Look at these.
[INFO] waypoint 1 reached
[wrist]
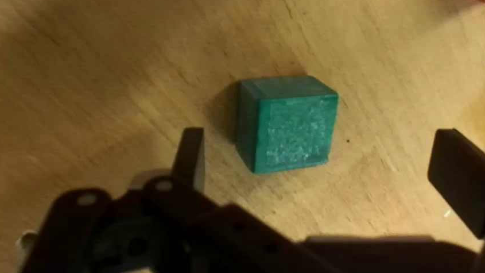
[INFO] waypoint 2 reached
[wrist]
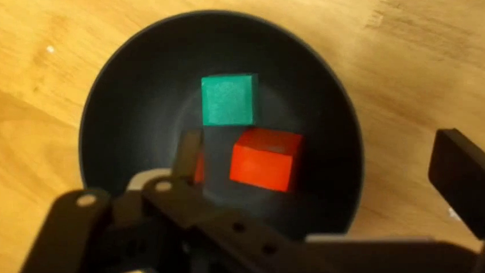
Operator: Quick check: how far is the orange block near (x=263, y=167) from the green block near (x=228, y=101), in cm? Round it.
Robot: Approx. 5 cm.
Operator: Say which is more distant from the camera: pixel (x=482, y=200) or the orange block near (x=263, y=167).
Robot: The orange block near (x=263, y=167).
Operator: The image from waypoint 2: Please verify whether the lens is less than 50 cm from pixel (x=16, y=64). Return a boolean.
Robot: True
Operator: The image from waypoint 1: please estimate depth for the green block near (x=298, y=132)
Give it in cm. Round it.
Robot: Approx. 16 cm.
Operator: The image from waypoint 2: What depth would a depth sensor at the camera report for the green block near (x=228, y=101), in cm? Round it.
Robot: Approx. 27 cm.
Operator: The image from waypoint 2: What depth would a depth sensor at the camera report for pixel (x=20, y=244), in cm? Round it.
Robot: Approx. 37 cm.
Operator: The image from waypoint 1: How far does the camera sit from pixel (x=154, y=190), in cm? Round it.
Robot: Approx. 11 cm.
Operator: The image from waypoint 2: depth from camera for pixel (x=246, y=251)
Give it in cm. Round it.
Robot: Approx. 8 cm.
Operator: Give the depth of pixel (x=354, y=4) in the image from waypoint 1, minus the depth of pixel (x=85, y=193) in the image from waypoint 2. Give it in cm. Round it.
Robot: 7 cm.
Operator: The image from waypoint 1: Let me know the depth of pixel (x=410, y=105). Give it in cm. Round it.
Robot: Approx. 21 cm.
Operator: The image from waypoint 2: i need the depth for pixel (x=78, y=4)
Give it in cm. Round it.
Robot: Approx. 32 cm.
